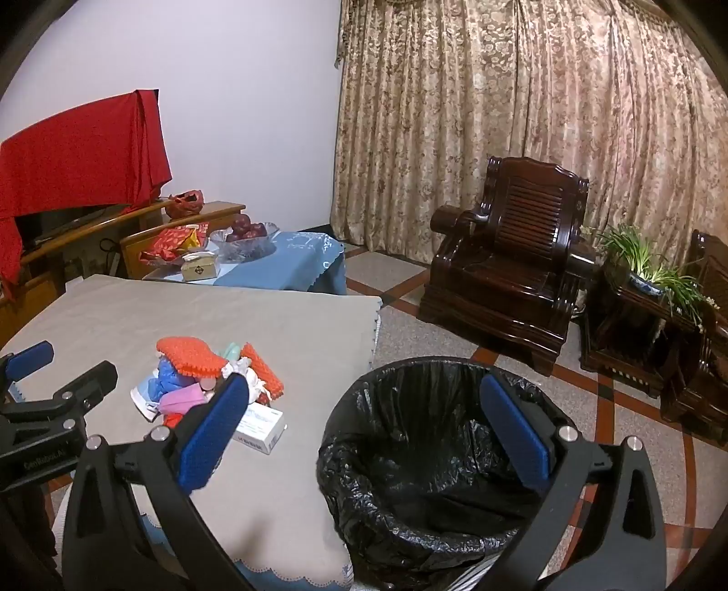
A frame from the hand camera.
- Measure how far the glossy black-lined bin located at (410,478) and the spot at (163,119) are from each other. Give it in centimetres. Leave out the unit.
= 216
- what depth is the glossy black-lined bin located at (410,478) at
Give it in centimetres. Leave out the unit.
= 38
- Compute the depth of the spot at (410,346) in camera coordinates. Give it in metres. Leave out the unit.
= 1.32
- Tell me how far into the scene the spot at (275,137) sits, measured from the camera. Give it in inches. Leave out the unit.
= 76
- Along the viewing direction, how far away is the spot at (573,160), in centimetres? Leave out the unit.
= 126
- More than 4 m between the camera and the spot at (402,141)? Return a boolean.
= False
